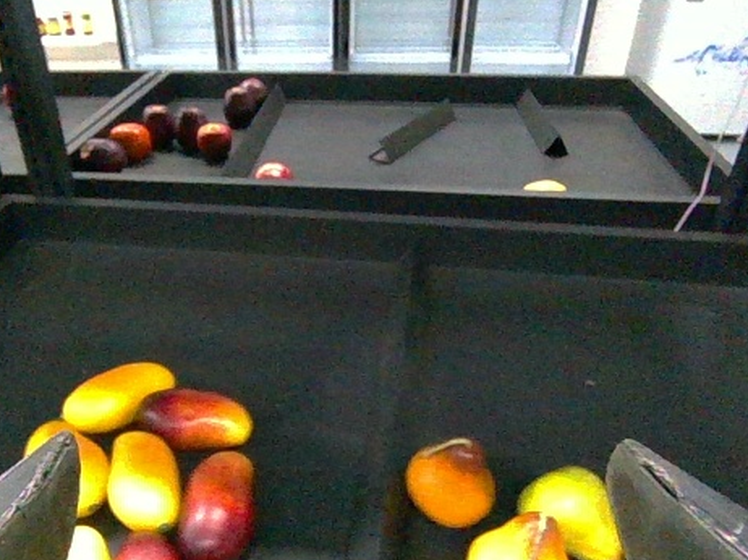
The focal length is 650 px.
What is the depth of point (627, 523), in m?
0.10
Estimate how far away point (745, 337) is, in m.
0.80
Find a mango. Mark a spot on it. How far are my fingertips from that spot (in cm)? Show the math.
Where the fingertips would meet: at (340, 460), depth ≈ 10.0 cm
Mango: at (104, 403), depth ≈ 66.7 cm
Ahead = object depth - fingertip depth = 66.7 - 10.0 = 56.7 cm
Right of the fingertips ≈ -20.0 cm
Down from the fingertips ≈ 6.9 cm
Total distance = sqrt(ahead^2 + right^2 + down^2) = sqrt(56.7^2 + (-20.0)^2 + 6.9^2) = 60.5 cm
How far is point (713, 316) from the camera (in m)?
0.84
